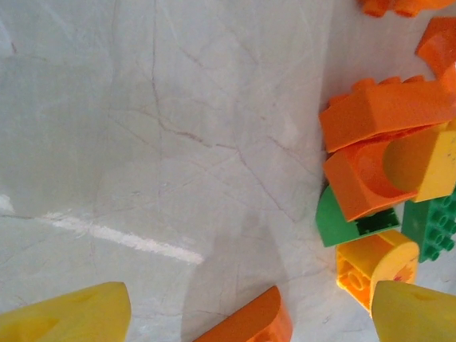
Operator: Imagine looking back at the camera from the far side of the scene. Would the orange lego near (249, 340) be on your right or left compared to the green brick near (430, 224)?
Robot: right
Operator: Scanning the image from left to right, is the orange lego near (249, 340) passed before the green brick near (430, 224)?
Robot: yes
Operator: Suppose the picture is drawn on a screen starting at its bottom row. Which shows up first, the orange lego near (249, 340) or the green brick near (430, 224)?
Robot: the orange lego
